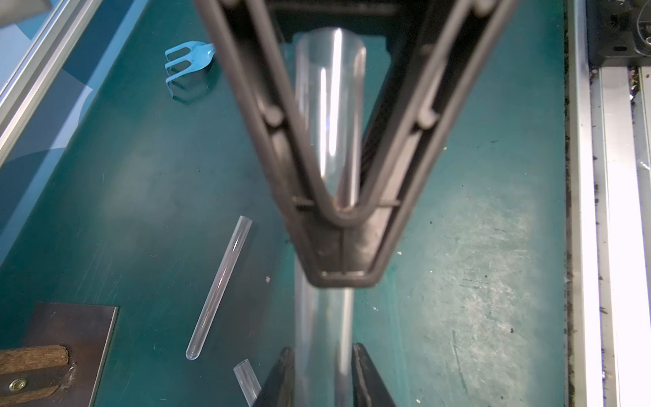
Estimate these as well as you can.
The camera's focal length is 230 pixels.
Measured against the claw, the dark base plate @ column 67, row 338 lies left.
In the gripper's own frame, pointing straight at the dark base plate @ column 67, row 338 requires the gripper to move down.
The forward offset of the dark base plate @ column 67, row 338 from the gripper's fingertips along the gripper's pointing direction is 12.2 centimetres.
